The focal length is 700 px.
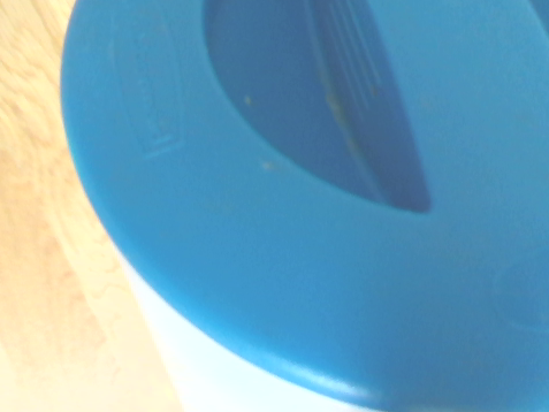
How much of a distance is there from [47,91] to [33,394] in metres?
0.163

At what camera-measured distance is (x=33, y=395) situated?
0.380 meters

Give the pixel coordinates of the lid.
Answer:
(375, 139)

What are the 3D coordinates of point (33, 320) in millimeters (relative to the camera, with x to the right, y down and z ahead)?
(-129, 61, 377)

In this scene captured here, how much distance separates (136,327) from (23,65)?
152mm

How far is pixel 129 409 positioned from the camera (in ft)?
1.256

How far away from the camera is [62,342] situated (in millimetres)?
378

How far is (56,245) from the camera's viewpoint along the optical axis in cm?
37.4

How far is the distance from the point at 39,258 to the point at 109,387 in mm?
79

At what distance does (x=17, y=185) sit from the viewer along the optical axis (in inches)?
14.58

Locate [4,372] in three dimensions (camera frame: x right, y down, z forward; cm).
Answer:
(-14.5, 8.9, 37.8)

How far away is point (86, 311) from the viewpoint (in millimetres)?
377

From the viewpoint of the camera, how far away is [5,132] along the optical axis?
36.8 centimetres

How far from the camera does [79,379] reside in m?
0.380
